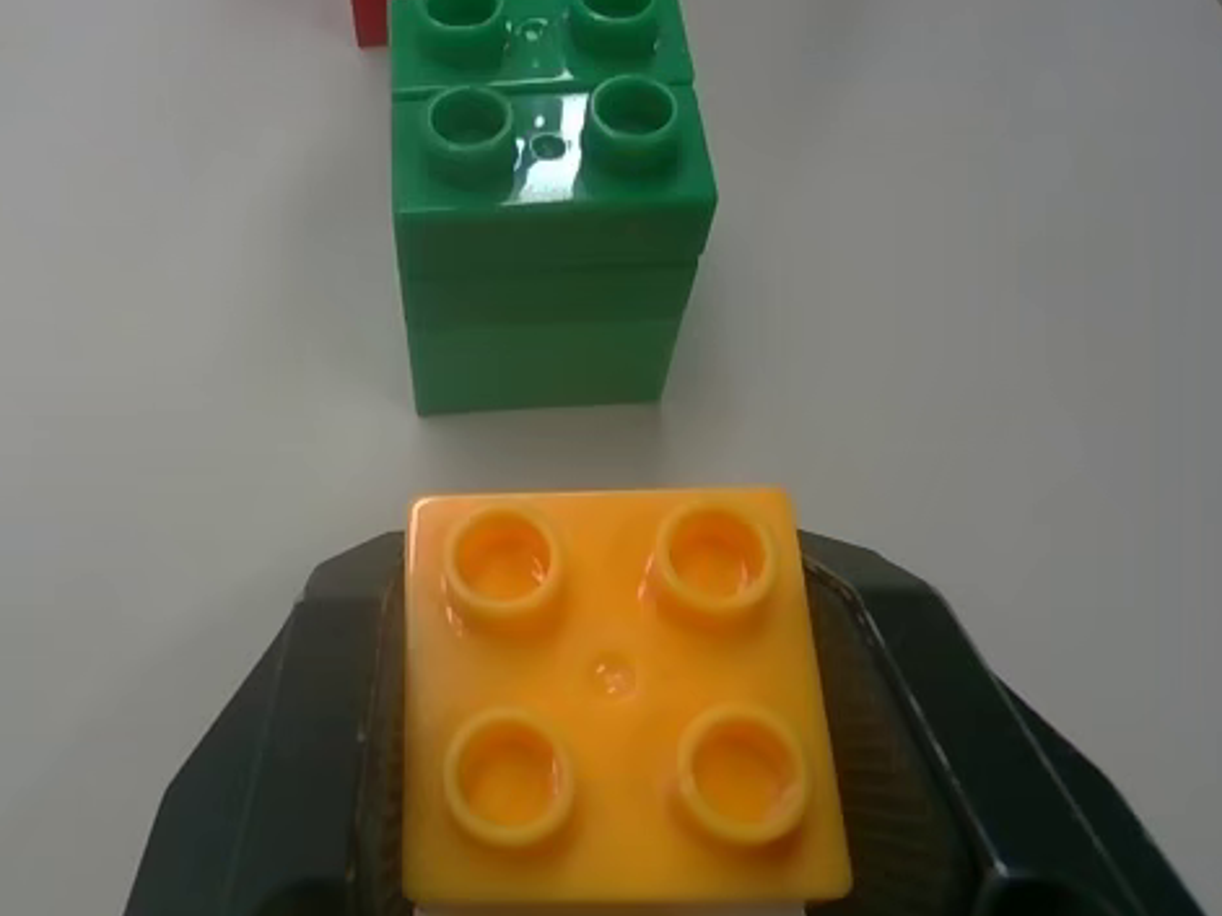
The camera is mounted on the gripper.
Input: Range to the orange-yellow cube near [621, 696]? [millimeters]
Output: 79mm.
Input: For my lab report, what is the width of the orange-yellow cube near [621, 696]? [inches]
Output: 1.3in.
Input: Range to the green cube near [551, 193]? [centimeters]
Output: 9.6cm.
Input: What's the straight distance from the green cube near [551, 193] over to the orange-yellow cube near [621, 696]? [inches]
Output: 1.9in.
